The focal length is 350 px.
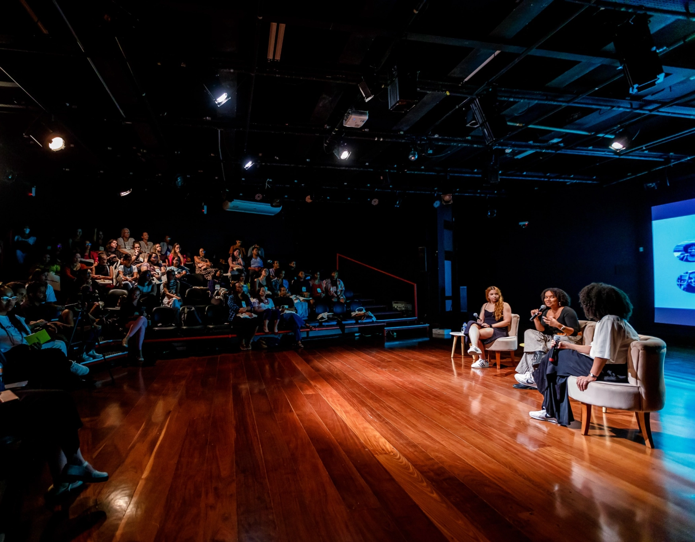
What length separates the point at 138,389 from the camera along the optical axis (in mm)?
4203

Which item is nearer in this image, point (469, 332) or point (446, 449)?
point (446, 449)

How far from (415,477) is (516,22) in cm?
432

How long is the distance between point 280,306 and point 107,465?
18.3ft

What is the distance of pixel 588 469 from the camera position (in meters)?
2.25

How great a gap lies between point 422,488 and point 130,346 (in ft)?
18.1

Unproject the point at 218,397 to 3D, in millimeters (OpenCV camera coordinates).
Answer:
(-1435, 1408, 3854)

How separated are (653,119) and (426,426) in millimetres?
6766

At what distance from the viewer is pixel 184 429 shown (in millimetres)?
2961

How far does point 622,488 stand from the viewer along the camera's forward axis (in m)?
2.02

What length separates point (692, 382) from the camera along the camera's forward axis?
14.3 feet

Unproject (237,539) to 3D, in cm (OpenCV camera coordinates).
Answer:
(-52, 126, 162)

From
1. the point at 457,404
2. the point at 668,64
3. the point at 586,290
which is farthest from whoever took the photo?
the point at 668,64

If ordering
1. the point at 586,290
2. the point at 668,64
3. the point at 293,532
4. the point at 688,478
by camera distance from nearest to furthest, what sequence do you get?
the point at 293,532 < the point at 688,478 < the point at 586,290 < the point at 668,64

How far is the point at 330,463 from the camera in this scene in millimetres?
2359

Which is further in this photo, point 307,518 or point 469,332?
point 469,332

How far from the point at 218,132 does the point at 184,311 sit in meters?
3.41

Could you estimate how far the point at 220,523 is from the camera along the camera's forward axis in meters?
1.74

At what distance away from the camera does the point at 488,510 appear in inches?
72.5

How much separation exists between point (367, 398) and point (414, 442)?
115cm

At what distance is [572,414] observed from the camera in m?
3.08

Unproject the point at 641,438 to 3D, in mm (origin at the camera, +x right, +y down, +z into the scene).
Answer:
(2316, 1322, 2727)
